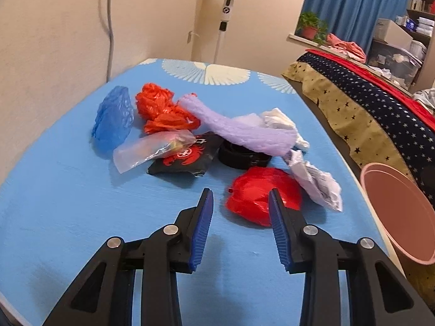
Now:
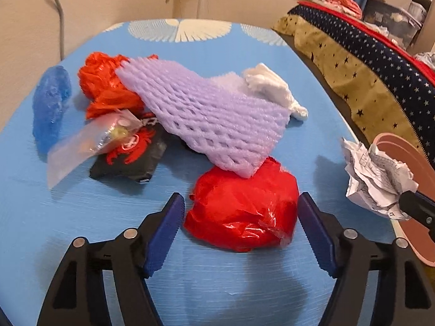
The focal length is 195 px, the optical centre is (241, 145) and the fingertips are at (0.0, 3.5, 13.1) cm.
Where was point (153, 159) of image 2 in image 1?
[204, 163]
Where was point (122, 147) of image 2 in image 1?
[178, 155]
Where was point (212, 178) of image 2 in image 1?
[246, 176]
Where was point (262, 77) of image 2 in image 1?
[277, 118]
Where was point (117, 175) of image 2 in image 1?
[174, 173]
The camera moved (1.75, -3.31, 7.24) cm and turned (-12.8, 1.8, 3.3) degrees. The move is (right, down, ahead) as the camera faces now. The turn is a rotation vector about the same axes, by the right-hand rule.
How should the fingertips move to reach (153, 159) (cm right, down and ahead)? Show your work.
In image 1: (204, 163)
Lens distortion: too large to triangulate
Estimated depth ~ 12.7 cm
Right of the camera ~ -6.3 cm
Down from the camera ~ 1.0 cm
From the fingertips = (right, down, depth) - fingertips = (-6.3, 1.0, 12.7) - (0.0, 3.5, 13.1) = (-6.3, -2.5, -0.4) cm
Between the fingers? no
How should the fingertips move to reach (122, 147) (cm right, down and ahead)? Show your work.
In image 1: (178, 155)
Lens distortion: too large to triangulate
Estimated depth ~ 13.7 cm
Right of the camera ~ -9.7 cm
Down from the camera ~ 0.2 cm
From the fingertips = (right, down, depth) - fingertips = (-9.7, 0.2, 13.7) - (0.0, 3.5, 13.1) = (-9.7, -3.3, 0.6) cm
Between the fingers? no
